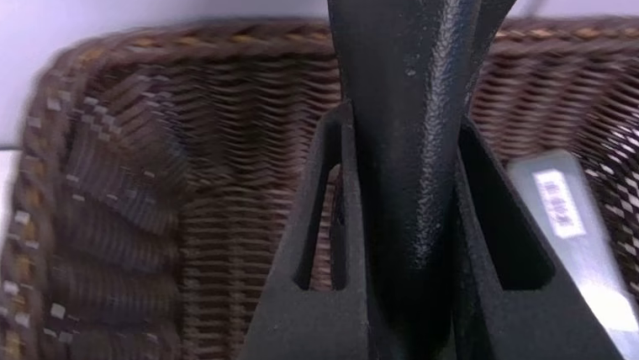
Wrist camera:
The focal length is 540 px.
distance camera to the point at [603, 142]	0.283 meters
nearer item, the point at [31, 45] vs the point at [636, 160]	The point at [31, 45]
the point at [542, 154] depth estimate	0.292 meters
